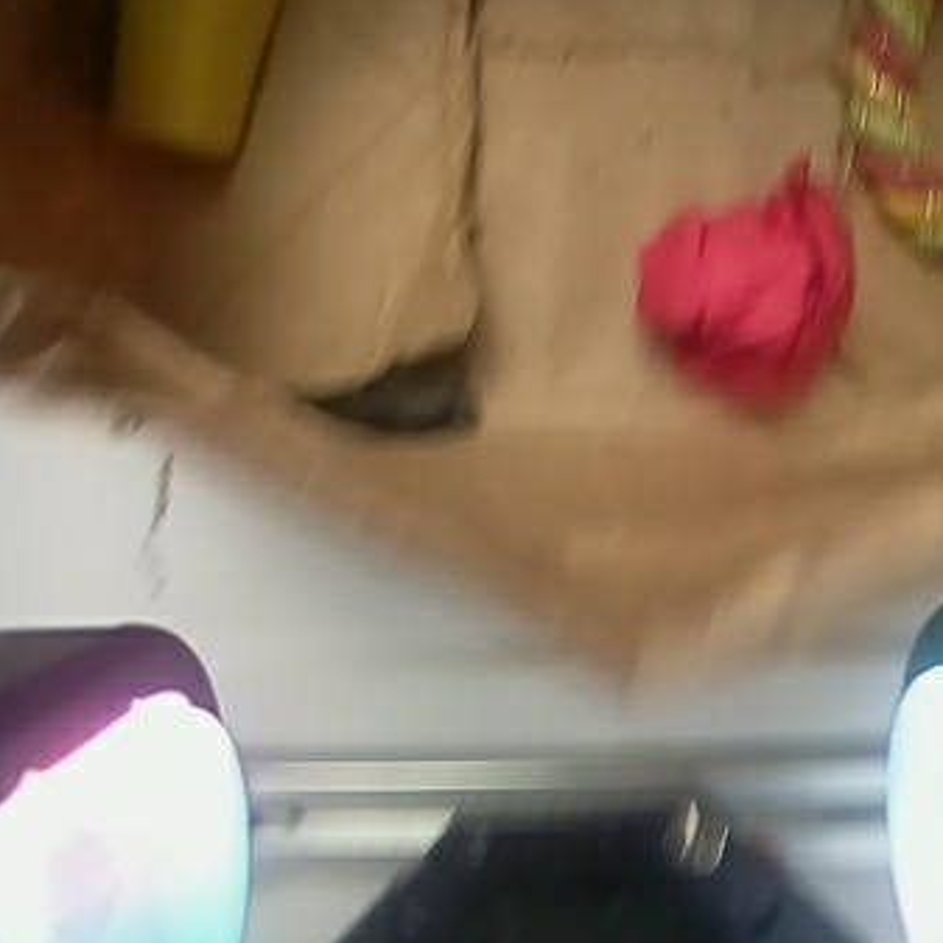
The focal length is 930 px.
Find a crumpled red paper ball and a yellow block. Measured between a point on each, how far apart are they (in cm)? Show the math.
Crumpled red paper ball: at (748, 289), depth ≈ 21.4 cm
Yellow block: at (194, 12), depth ≈ 22.2 cm
Offset across the image ≈ 14.9 cm
Depth offset = 22.2 − 21.4 = 0.8 cm
Straight-line distance = √(offset across the image² + depth offset²) = √(14.9² + 0.8²) = 14.9 cm
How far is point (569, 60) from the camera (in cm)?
25.1
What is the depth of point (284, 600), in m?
0.24
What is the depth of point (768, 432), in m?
0.24
